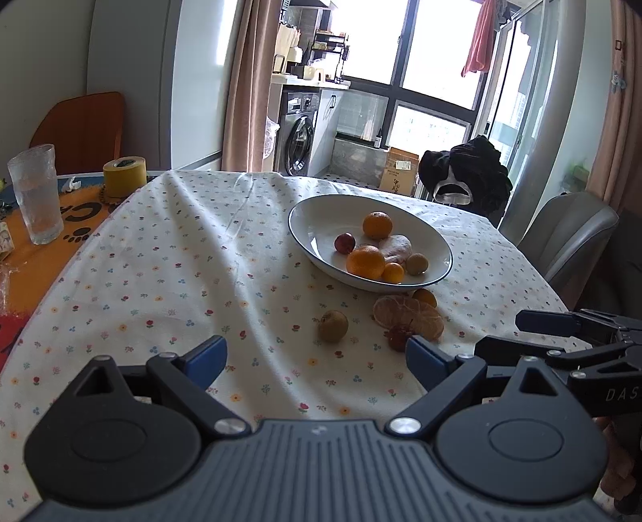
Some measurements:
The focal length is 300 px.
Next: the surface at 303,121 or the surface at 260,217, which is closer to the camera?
the surface at 260,217

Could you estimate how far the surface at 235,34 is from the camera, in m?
0.886 metres

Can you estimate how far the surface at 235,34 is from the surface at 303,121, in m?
0.965 metres

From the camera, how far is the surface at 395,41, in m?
2.123 metres

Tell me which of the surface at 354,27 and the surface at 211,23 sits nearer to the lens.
the surface at 211,23

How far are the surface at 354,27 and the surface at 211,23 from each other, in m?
2.161 metres

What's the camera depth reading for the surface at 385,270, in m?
0.318 metres

